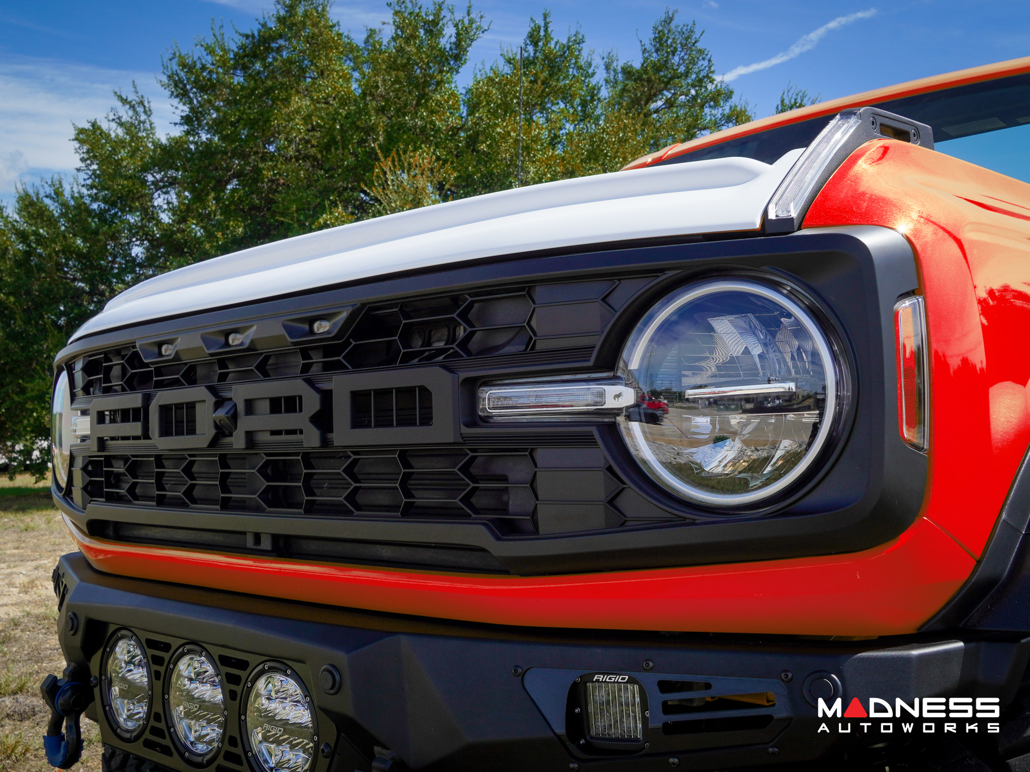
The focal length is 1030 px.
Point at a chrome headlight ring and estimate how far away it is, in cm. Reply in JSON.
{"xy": [733, 390], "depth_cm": 101.4}
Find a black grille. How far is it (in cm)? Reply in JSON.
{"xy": [381, 484], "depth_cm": 123.1}
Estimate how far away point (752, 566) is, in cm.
99.9
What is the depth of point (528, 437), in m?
1.106
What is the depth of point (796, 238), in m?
0.998
